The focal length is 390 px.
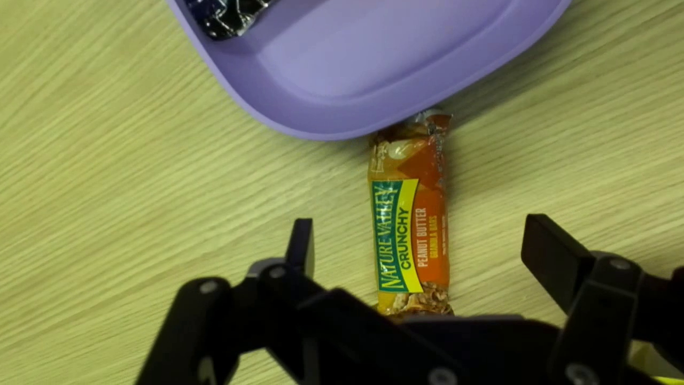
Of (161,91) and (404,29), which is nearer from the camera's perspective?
(404,29)

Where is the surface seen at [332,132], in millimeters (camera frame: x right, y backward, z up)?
(-6, -204, 31)

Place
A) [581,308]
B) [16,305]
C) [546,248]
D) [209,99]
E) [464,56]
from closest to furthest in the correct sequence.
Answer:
[581,308] < [546,248] < [464,56] < [209,99] < [16,305]

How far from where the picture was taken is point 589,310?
0.091 m

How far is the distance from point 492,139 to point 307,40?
0.115 meters

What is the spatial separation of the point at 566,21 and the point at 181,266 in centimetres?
27.0

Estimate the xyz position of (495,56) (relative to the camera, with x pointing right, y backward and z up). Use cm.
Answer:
(7.0, -18.1, 6.3)

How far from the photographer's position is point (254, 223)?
252 mm

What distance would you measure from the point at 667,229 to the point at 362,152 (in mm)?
173

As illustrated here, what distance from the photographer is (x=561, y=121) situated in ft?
0.679

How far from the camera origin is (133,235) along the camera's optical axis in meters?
0.269

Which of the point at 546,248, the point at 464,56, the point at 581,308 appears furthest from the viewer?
the point at 464,56

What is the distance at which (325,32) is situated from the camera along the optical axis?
8.24 inches

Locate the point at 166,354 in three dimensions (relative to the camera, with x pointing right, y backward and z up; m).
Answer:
(-0.038, -0.085, -0.035)

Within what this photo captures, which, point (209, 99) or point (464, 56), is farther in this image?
point (209, 99)

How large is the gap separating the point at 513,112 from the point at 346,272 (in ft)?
0.448

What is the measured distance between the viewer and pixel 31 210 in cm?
27.6

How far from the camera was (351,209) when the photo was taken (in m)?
0.239

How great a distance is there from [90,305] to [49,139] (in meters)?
0.123

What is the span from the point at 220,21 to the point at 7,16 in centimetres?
14.4

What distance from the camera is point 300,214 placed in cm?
24.5

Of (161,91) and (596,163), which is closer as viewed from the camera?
(596,163)

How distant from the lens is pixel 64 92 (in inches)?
9.70
